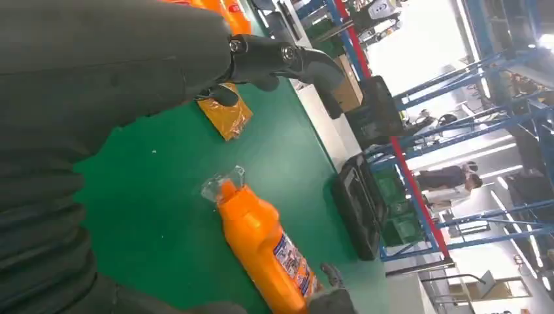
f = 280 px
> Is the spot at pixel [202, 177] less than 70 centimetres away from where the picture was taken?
yes
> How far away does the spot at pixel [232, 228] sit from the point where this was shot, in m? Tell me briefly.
Measured from the camera, the spot at pixel [232, 228] is 0.361 metres away.
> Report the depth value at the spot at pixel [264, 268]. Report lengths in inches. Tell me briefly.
Along the camera's viewing axis, the spot at pixel [264, 268] is 14.5 inches out.
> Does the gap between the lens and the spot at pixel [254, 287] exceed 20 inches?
no
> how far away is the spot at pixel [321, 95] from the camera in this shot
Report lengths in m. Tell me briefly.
From where the picture was taken, the spot at pixel [321, 95] is about 0.982 metres away.
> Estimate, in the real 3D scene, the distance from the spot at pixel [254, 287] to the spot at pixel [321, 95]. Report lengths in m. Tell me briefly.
distance from the spot at pixel [254, 287] to the spot at pixel [321, 95] is roughly 0.727 metres
